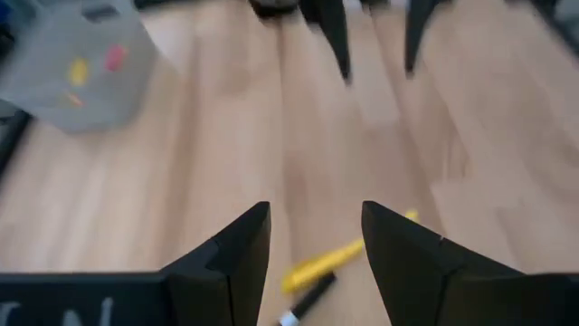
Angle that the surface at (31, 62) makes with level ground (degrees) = 88
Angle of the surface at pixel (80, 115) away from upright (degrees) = 2
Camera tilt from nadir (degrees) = 33
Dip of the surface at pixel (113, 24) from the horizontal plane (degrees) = 72
